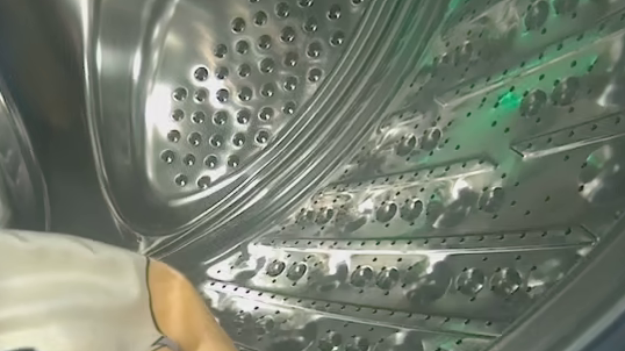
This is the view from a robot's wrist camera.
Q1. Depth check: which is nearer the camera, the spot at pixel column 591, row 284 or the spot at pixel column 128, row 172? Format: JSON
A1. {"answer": "spot at pixel column 591, row 284"}

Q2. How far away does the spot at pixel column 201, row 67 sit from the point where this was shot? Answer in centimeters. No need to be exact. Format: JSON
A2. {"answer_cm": 38}

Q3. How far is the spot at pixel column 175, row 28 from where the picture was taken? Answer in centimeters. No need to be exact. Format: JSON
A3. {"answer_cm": 36}

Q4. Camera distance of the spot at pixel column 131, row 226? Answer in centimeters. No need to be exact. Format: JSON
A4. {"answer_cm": 39}

